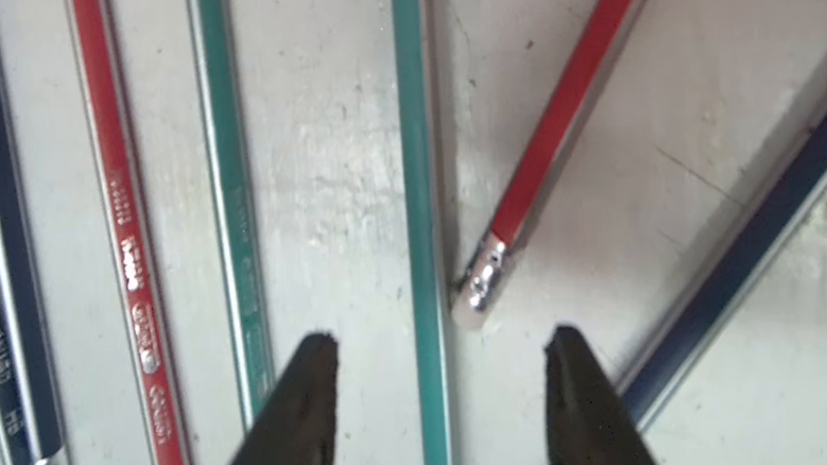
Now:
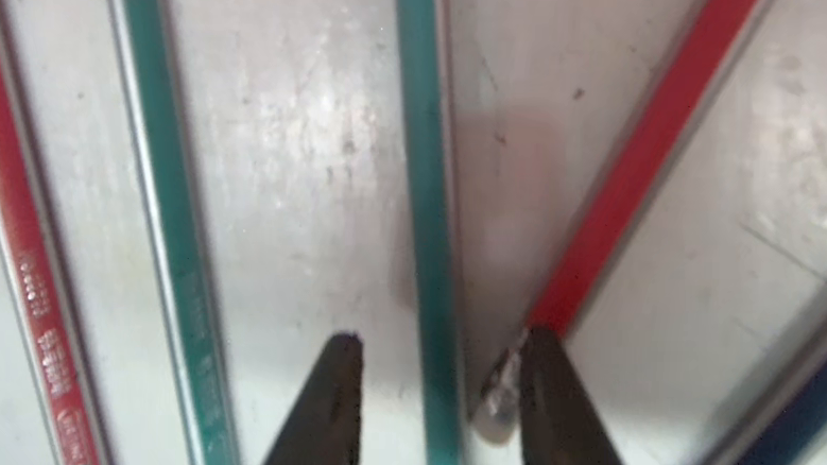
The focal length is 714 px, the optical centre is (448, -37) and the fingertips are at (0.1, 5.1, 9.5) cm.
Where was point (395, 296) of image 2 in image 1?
[391, 210]
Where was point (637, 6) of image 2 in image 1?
out of view
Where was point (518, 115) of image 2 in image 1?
[484, 61]
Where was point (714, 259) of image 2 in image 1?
[639, 177]
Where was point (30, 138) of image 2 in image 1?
[122, 85]
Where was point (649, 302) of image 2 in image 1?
[588, 212]
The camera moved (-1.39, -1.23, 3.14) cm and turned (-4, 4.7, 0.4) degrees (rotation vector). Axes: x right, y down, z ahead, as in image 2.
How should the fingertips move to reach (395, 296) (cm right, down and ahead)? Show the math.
Same point in image 1: (391, 210)
Lens distortion: small
With the camera's turn undone = (391, 210) rotated by (4, -4.7, -0.4) degrees = (335, 158)
Disparity in y = 158 − 296 = -138 px
Pixels from centre = 158 − (-37) = 195 px
Depth = (focal length × move down − pixels from centre × move ahead) / disparity = (714 × (-1.23) − 195 × 3.14) / (-138) = (-878.22 − 612.3) / (-138) = -1490.52 / (-138) = 10.8 cm
Right of the camera ≈ -0.8 cm
Down from the camera ≈ 4.7 cm
Offset = (right, down, depth) − fingertips = (-0.8, 4.7, 10.8) − (0.1, 5.1, 9.5) = (-0.9, -0.4, 1.3) cm
Between the fingers? maybe
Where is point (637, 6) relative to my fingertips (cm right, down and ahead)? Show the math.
Same point in image 1: out of view, so can't triangulate
Depth ≈ 9.4 cm
Right of the camera = (x − centre x) × depth / focal length = (637 − 448) × 9.4 / 714 = 2.5 cm
Down from the camera = (y − centre y) × depth / focal length = (6 − (-37)) × 9.4 / 714 = 0.6 cm
Offset = (right, down, depth) − fingertips = (2.5, 0.6, 9.4) − (0.1, 5.1, 9.5) = (2.4, -4.5, -0.1) cm
Between the fingers? no
